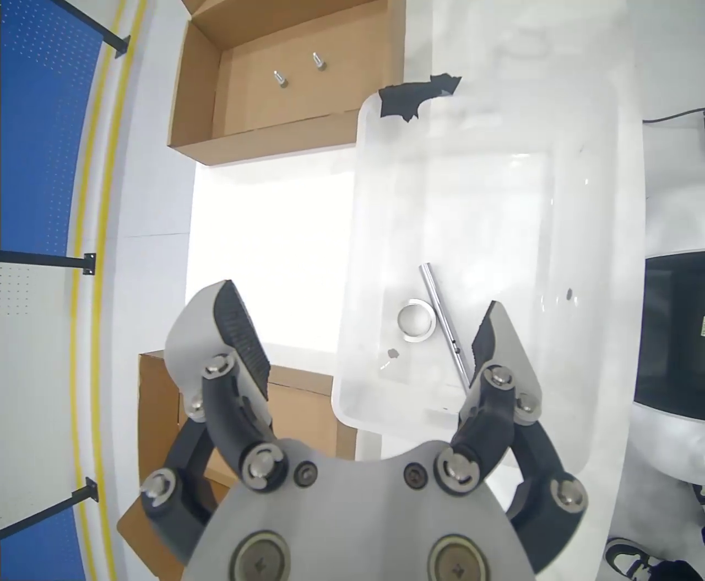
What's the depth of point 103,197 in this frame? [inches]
57.3 in

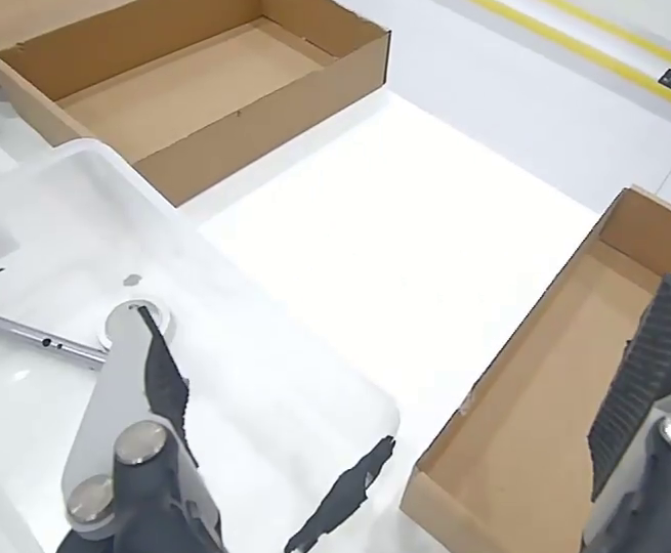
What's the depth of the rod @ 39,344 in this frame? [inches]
14.5 in

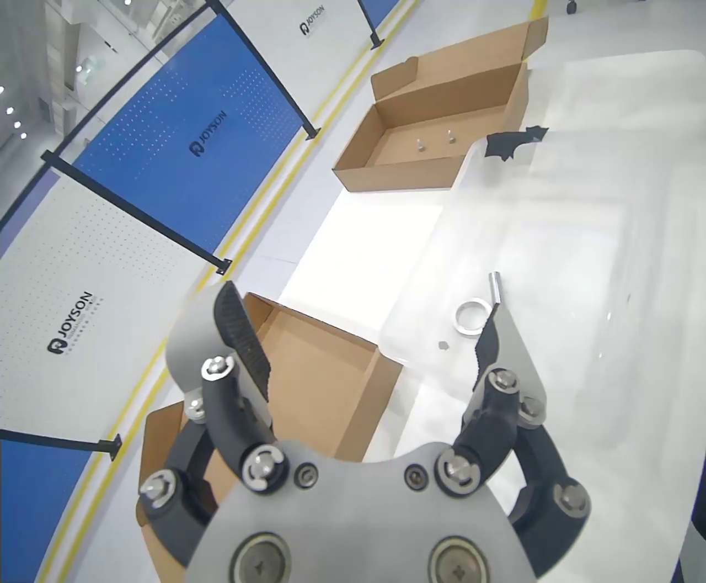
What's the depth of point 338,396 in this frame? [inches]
14.4 in

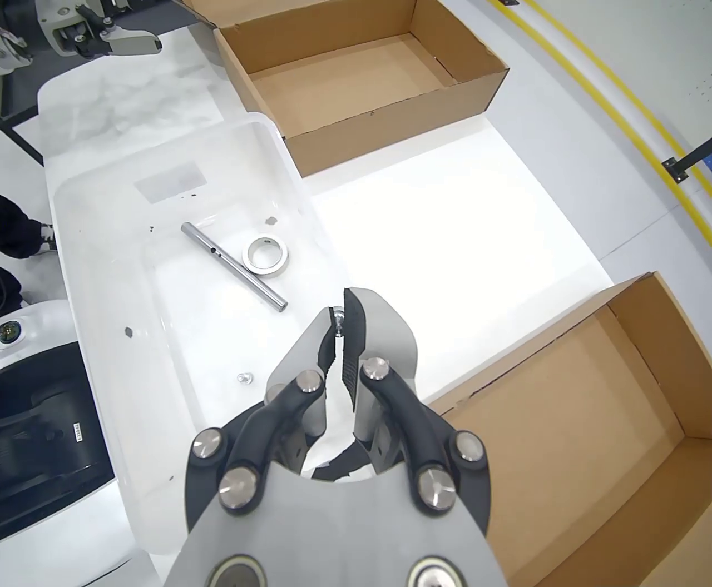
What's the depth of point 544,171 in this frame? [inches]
37.0 in

